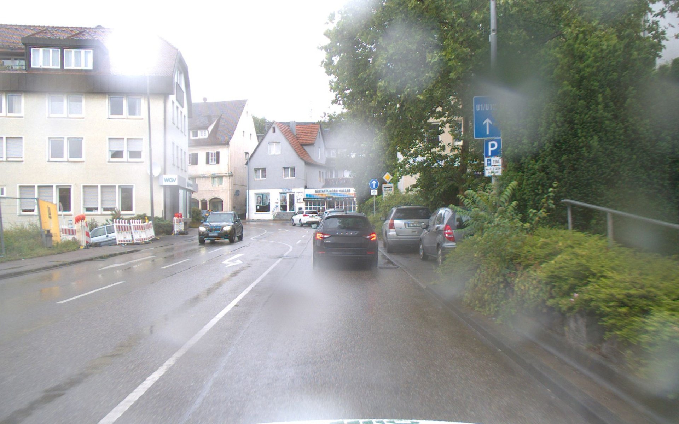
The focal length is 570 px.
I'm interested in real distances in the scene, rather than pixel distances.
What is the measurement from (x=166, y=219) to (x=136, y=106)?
986 centimetres

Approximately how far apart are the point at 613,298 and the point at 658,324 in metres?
0.58

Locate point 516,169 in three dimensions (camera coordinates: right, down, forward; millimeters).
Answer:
(3096, -665, 10282)

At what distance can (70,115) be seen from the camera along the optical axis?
37697 millimetres

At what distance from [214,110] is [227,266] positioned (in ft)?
215

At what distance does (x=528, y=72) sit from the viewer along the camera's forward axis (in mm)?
10701

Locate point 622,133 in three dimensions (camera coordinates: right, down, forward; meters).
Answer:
(4.36, -1.13, 8.97)

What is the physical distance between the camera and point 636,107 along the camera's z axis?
352 inches

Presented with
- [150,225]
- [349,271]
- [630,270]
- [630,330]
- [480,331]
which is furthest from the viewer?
[150,225]

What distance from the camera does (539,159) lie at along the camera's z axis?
9733mm

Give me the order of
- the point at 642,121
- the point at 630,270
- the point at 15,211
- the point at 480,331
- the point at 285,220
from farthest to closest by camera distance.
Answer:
1. the point at 285,220
2. the point at 15,211
3. the point at 642,121
4. the point at 480,331
5. the point at 630,270

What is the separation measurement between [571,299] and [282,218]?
63.3 metres

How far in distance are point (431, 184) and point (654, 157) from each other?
1811cm

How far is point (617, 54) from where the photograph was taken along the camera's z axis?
375 inches

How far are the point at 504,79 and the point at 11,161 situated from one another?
111ft

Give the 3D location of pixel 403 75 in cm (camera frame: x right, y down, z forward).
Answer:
(155, -337, 1516)

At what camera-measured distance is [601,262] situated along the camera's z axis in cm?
555

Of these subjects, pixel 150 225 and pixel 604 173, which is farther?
pixel 150 225

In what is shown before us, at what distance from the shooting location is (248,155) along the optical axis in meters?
77.8

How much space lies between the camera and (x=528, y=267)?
7172 mm

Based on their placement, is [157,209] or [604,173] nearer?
[604,173]

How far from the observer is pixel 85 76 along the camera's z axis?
37.4 meters

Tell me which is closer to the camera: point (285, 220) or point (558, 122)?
point (558, 122)
